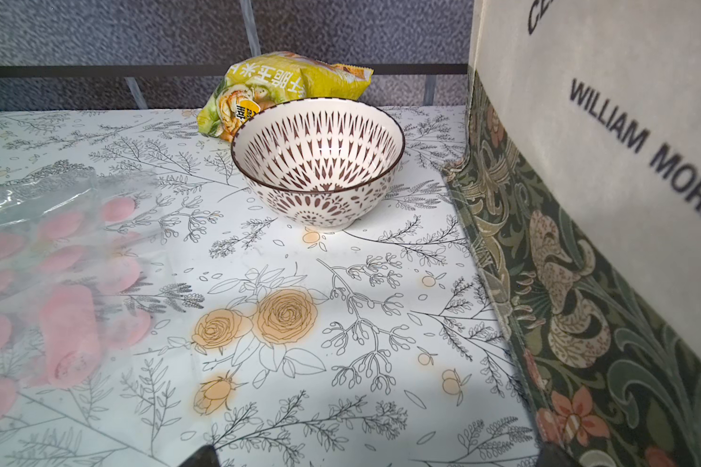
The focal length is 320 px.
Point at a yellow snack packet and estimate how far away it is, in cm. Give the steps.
Pixel: (270, 79)
Endpoints: (198, 113), (345, 64)
Apparent size = √((345 - 198)² + (113 - 64)²) = 155 px
Actual size ≈ 15.1 cm
Depth = focal length × actual size / apparent size = 320 × 15.1 / 155 = 31.2 cm
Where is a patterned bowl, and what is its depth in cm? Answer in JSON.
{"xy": [318, 152], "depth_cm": 26.4}
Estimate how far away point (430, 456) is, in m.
0.155
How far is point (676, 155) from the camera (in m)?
0.091
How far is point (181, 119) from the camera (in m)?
0.350
